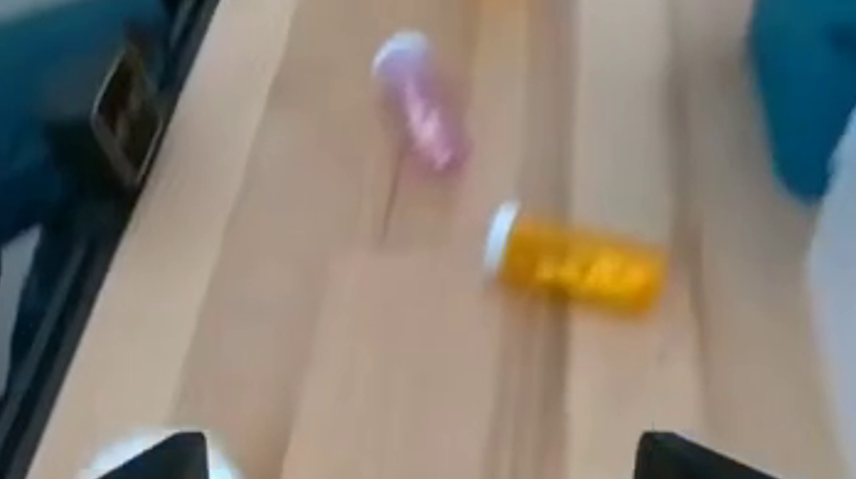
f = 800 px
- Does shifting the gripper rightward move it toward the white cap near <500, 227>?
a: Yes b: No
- a
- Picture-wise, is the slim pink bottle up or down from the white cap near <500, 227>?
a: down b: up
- b
